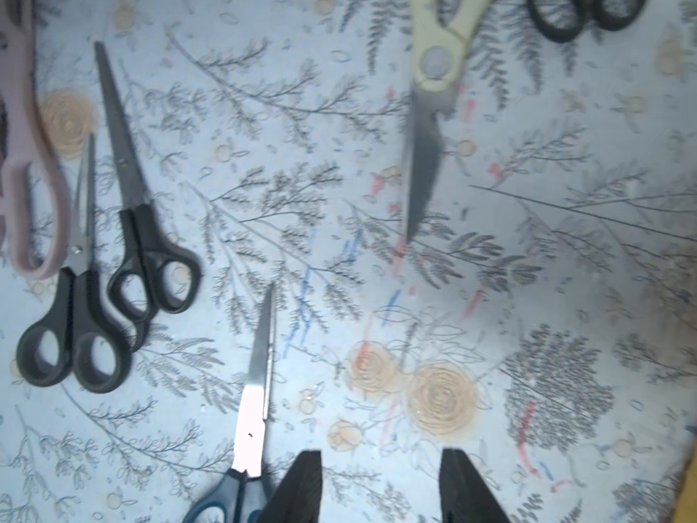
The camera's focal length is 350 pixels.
Query: Find: distance between gripper tips and the pale pink scissors at (x=4, y=38). (in inches)
Result: 11.4
Query: Vertical offset of the dark blue scissors at (x=239, y=495) w.r.t. gripper axis, gripper frame. (in inches)
Result: 3.9 down
Query: Lateral offset, tool tip to the dark blue scissors at (x=239, y=495)? (in inches)
Result: 3.1 to the left
Query: How far does the dark blue scissors at (x=239, y=495) lie from the point of view of this shot? (in inches)
Result: 7.4
